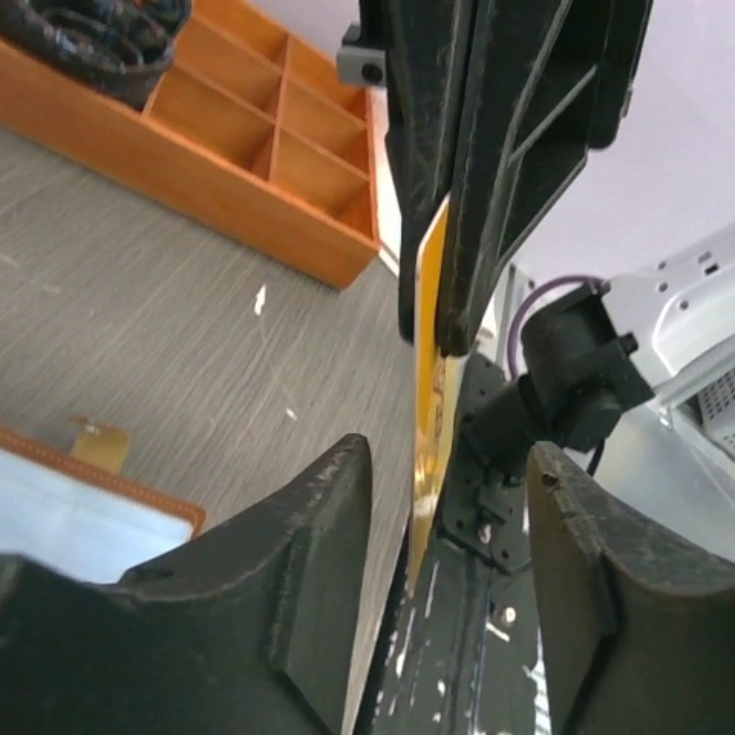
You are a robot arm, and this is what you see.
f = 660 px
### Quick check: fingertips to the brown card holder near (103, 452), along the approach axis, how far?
0.074 meters along the approach axis.

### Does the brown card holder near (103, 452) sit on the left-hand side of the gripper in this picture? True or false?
true

